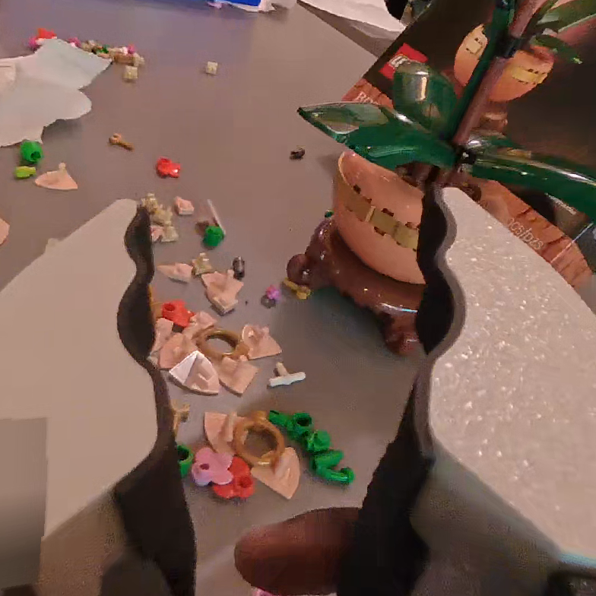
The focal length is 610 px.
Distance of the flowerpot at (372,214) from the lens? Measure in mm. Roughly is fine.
254 mm.
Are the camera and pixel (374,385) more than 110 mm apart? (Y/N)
Y.
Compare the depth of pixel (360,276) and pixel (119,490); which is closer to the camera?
Pixel (119,490).
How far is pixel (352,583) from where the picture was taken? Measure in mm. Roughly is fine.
184 mm.
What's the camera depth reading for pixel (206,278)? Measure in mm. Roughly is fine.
280 mm.
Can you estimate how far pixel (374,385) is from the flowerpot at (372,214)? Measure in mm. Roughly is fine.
73 mm.
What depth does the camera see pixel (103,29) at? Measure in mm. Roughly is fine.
478 mm.
